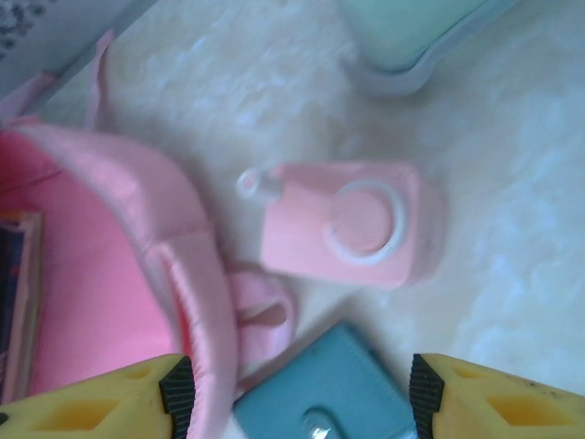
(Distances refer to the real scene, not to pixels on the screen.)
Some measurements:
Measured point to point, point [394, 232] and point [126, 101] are 0.316 m apart.
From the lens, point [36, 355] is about 0.345 m away.
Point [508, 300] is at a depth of 0.192 m.
